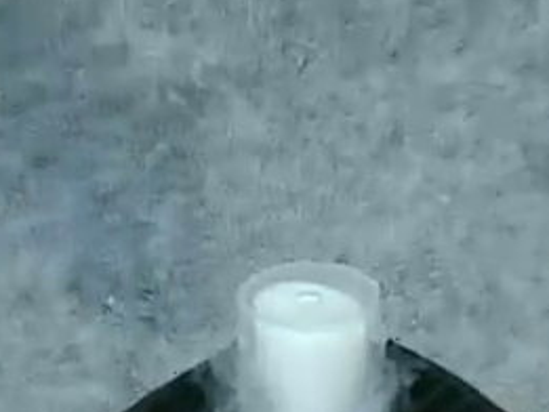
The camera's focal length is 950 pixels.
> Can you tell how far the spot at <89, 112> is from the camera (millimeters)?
171 millimeters
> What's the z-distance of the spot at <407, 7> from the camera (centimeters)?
15.8 centimeters
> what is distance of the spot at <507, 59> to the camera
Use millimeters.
157 millimeters
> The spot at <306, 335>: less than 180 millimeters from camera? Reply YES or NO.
YES
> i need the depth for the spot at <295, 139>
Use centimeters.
16.6 centimeters
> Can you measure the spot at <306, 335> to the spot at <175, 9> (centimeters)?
7.2 centimeters
